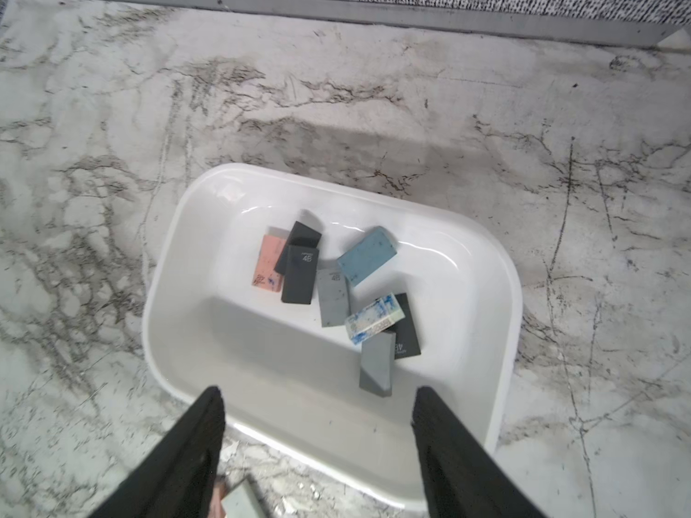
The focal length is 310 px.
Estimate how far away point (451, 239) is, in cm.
22.1
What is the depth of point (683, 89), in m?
0.231
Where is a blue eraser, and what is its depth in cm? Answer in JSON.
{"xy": [370, 254], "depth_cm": 25.2}
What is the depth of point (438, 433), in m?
0.078
